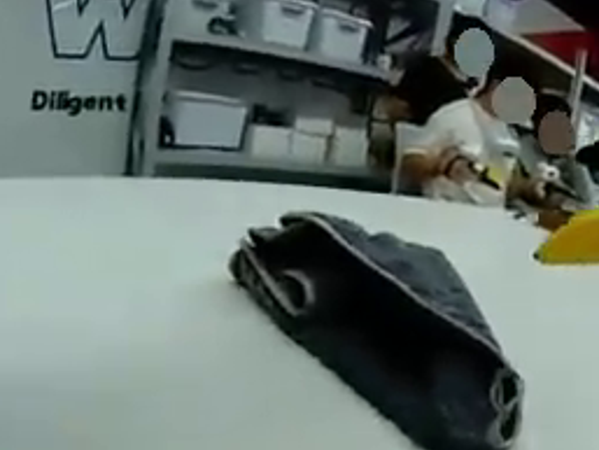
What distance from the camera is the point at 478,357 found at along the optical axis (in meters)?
0.30

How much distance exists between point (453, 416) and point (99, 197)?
0.77 m

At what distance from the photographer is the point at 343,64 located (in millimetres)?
2450

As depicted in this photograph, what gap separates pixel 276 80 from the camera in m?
2.99

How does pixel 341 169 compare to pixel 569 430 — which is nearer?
pixel 569 430

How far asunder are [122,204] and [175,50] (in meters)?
2.08

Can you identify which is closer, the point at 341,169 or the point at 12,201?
the point at 12,201

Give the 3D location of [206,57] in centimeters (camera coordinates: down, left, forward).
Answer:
(-98.9, 53.7, 272.8)

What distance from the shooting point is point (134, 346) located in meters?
0.34

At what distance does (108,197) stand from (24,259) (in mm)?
387

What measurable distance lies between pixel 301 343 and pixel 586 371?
11.07 inches

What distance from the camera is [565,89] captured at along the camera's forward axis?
390.2 cm

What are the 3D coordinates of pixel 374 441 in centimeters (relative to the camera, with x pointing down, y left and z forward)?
(12.6, -4.4, 26.7)

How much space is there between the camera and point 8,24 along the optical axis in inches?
83.24

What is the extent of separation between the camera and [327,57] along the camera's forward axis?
239.6 centimetres

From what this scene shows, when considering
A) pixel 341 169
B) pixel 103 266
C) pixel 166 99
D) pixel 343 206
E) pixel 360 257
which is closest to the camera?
pixel 360 257

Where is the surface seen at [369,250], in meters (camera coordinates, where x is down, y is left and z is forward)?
(0.020, -0.056, 0.394)

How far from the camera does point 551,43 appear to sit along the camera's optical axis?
13.802 feet

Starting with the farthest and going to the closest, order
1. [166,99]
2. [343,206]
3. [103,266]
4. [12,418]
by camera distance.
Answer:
[166,99], [343,206], [103,266], [12,418]

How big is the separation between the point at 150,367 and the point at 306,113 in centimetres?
296.0

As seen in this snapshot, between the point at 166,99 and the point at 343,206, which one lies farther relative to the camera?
the point at 166,99

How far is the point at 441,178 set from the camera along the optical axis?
5.842ft

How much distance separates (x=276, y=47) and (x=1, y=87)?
4.698 ft
